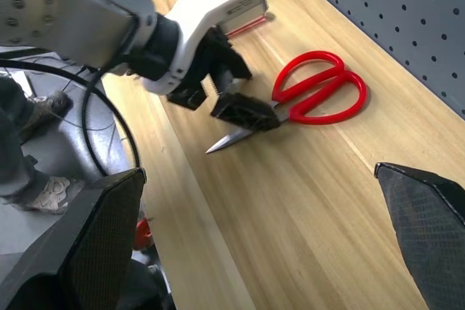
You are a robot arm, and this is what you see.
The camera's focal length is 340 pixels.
The width across the scissors works out to 3.5 inches.
